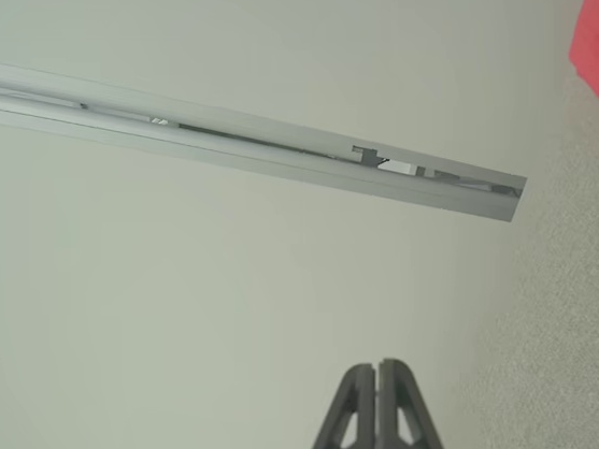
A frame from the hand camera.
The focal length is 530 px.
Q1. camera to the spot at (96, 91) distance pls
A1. Maybe 0.719 metres.

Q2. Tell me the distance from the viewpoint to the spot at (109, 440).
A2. It's about 0.983 metres away.

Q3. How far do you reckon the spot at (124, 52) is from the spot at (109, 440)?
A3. The distance is about 0.678 metres.

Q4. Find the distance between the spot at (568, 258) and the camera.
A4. I'd say 0.308 metres.

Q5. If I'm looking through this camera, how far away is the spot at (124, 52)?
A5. About 0.715 metres from the camera.

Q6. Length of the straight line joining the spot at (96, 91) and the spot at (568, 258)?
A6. It's about 0.603 metres.

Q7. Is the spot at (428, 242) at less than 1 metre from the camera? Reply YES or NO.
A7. YES.

